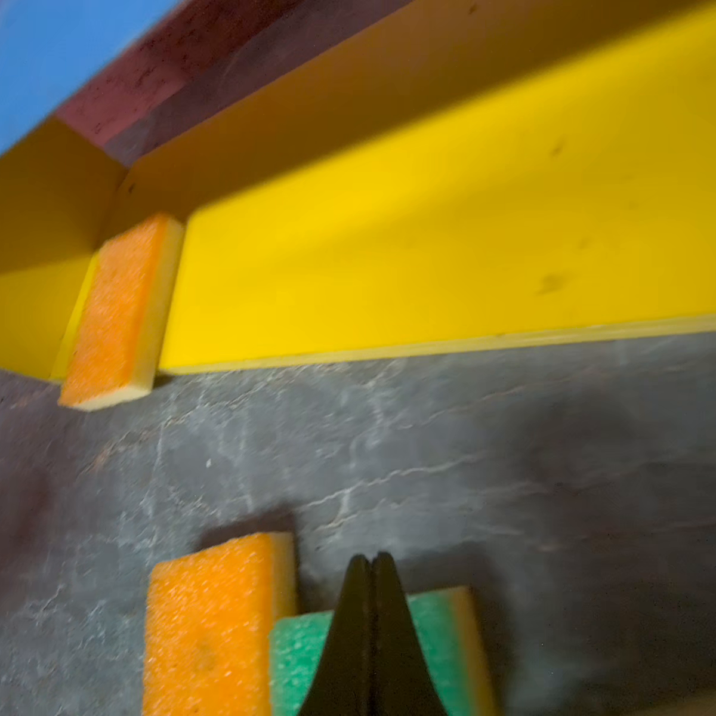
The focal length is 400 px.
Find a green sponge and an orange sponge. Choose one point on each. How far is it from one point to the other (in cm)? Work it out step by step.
Green sponge: at (441, 610), depth ≈ 11.8 cm
Orange sponge: at (111, 371), depth ≈ 23.7 cm
Offset in the image plane ≈ 18.0 cm
Depth offset = 23.7 - 11.8 = 11.9 cm
Straight-line distance = √(offset in the image plane² + depth offset²) = √(18.0² + 11.9²) = 21.6 cm
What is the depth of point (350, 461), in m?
0.171
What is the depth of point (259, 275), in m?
0.223
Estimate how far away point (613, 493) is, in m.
0.121
